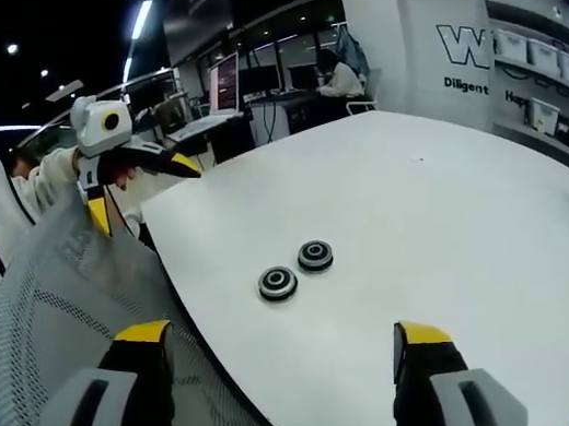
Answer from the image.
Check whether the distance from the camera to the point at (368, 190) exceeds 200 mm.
Yes.
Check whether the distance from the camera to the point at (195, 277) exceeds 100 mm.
Yes.
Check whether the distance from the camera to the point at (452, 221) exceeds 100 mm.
Yes.
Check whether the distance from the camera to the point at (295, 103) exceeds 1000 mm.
Yes.
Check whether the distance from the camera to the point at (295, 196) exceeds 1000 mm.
No.
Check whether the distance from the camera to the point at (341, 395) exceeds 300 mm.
No.
